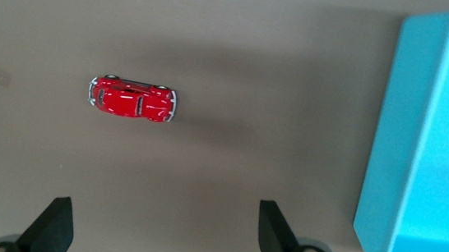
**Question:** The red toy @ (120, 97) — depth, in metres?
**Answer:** 0.394m

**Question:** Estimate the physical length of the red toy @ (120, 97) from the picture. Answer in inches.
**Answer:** 4.6in

